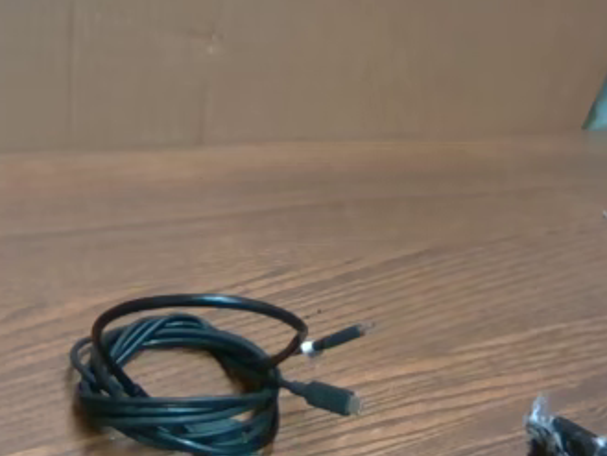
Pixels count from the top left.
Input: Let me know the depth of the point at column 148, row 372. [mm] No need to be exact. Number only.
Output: 346
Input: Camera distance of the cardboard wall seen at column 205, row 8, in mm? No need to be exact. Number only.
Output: 603
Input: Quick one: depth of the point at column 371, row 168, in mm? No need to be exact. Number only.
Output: 700
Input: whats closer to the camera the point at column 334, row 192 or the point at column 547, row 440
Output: point at column 547, row 440
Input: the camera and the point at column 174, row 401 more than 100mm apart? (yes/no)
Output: Yes.
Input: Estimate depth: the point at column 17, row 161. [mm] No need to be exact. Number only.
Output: 555
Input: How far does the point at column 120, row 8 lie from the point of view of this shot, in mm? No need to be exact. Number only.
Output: 560
